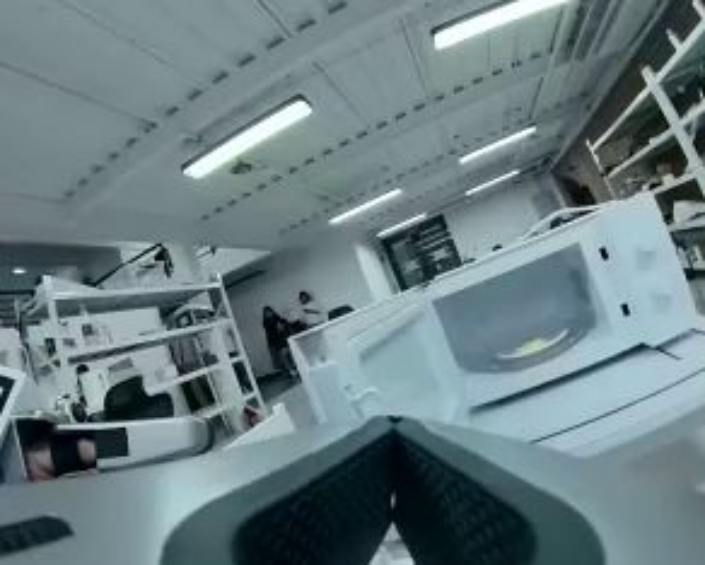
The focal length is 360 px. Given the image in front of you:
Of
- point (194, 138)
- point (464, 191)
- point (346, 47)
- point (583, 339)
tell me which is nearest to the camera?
point (583, 339)

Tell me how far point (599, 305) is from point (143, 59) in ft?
8.485

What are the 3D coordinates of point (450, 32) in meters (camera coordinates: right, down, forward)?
(0.613, -1.615, 1.981)

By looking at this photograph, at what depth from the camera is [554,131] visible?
3.872m

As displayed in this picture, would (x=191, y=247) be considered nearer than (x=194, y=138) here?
No

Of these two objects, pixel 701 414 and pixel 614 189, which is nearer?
pixel 701 414

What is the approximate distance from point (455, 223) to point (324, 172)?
1.696m

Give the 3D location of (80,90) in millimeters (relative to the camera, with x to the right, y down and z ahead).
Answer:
(-1770, -1169, 1877)

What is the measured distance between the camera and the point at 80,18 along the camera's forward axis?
1389mm

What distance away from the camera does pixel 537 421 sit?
494mm

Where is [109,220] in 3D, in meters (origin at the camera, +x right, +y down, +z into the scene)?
(-2.499, -0.580, 3.389)

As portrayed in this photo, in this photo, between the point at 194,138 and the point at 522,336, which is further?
the point at 194,138

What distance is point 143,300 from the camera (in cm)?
319.4

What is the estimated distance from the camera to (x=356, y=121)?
3.544m

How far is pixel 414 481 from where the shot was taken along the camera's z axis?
0.096 meters

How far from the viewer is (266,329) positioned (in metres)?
4.547

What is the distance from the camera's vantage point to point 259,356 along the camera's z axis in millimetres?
4615

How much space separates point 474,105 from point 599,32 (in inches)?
59.37

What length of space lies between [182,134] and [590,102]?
442.5cm

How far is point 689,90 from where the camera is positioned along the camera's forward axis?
194.0 cm

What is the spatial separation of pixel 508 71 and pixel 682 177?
2046 millimetres

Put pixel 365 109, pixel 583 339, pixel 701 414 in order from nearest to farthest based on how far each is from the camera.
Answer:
pixel 701 414
pixel 583 339
pixel 365 109

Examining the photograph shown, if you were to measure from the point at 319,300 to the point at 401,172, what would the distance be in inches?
74.08
